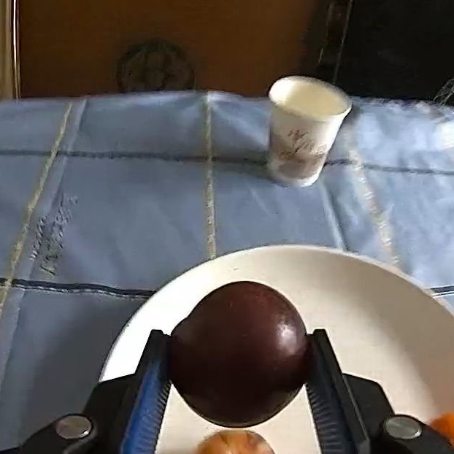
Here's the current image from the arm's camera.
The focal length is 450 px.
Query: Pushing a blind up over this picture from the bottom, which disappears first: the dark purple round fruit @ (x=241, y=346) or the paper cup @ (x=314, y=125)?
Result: the dark purple round fruit
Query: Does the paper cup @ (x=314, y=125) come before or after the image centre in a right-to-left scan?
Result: before
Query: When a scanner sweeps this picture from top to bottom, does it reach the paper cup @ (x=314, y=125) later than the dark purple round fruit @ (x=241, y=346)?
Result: no
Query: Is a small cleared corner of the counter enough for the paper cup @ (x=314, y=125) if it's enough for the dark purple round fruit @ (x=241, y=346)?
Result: no
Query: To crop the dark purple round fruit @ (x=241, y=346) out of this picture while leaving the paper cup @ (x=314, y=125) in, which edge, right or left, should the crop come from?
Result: left
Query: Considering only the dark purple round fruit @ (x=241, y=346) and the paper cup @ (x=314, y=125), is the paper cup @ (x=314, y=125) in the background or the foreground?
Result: the background
